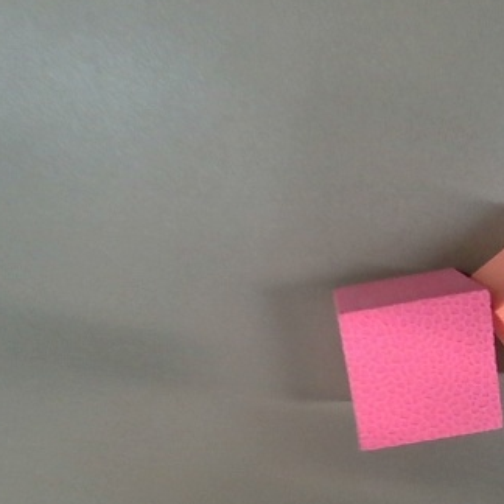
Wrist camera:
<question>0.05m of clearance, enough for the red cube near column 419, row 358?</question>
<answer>no</answer>
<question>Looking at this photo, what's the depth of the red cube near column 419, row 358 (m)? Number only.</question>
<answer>0.244</answer>
